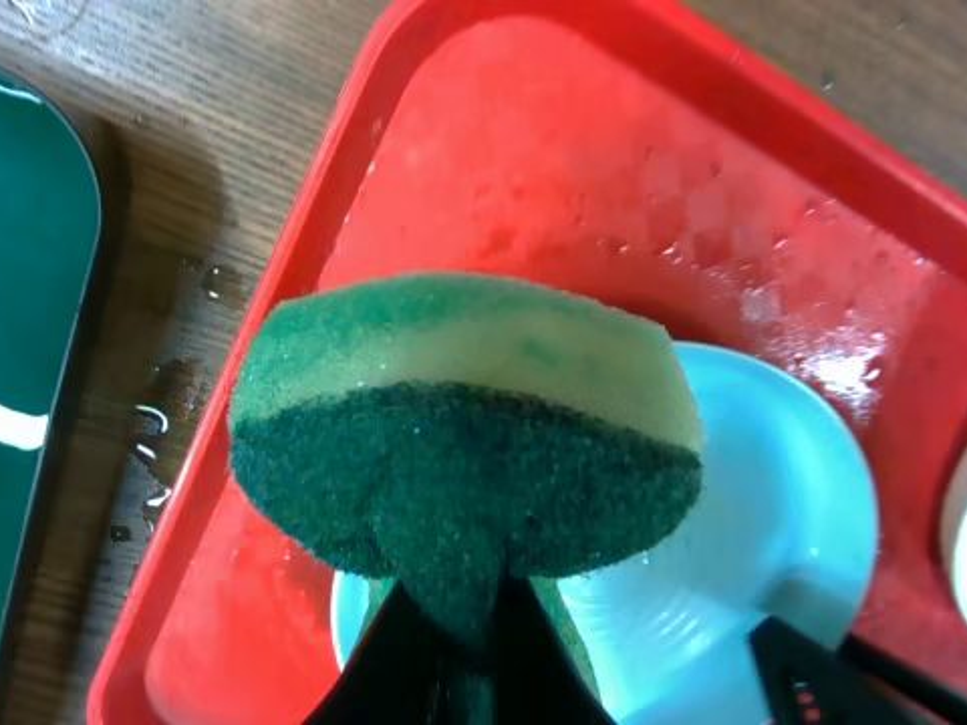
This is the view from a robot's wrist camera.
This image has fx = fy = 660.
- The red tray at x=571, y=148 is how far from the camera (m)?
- Around 0.183 m.
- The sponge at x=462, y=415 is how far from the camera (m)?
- Around 0.074 m.
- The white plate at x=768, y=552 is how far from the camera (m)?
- Around 0.240 m.
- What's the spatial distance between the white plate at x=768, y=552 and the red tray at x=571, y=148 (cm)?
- Close to 16.4 cm.
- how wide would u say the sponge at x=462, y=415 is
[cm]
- Approximately 5.8 cm.
